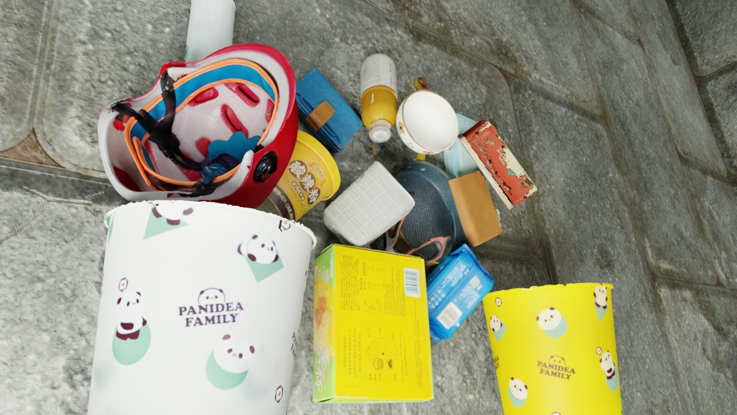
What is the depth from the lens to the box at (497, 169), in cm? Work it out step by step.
Edge pixels: (471, 126), (524, 200)
Actual size across the view ≈ 17.3 cm
Size in the image = √((524 - 471)² + (200 - 126)²) = 91 px
Focal length ≈ 530 px
Depth = focal length × actual size / size in the image = 530 × 17.3 / 91 = 100.8 cm
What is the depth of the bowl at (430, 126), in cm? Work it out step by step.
Edge pixels: (426, 89), (426, 154)
Actual size across the view ≈ 11.4 cm
Size in the image = 154 - 89 = 65 px
Depth = focal length × actual size / size in the image = 530 × 11.4 / 65 = 93.0 cm
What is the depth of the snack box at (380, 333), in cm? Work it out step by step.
Edge pixels: (373, 250), (373, 402)
Actual size across the view ≈ 21.8 cm
Size in the image = 402 - 250 = 152 px
Depth = focal length × actual size / size in the image = 530 × 21.8 / 152 = 76.0 cm
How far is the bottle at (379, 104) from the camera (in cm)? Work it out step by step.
Edge pixels: (379, 53), (379, 143)
Actual size across the view ≈ 16.3 cm
Size in the image = 143 - 53 = 90 px
Depth = focal length × actual size / size in the image = 530 × 16.3 / 90 = 96.0 cm
